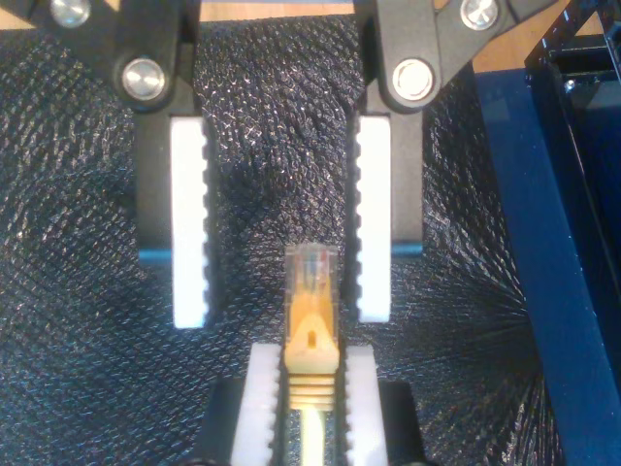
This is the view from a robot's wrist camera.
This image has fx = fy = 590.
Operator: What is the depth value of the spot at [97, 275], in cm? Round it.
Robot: Around 48 cm.
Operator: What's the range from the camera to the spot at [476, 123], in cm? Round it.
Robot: 57 cm, roughly.
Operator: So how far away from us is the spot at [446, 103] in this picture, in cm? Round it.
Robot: Approximately 56 cm.
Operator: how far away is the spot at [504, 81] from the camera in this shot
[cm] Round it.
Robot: Maybe 65 cm.
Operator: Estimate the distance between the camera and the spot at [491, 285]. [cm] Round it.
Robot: 53 cm.
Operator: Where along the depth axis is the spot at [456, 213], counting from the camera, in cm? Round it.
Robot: It's roughly 54 cm from the lens.
